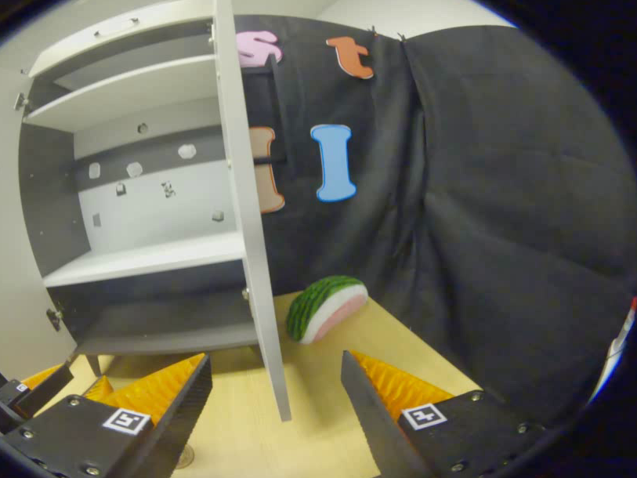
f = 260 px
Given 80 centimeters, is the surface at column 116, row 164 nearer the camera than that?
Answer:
Yes
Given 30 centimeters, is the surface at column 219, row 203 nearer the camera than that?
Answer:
No
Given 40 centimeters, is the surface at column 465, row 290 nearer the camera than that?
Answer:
No
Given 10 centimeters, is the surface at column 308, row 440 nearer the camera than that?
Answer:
No
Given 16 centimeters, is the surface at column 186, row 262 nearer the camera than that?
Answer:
No
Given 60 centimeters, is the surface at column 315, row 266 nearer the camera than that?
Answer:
No
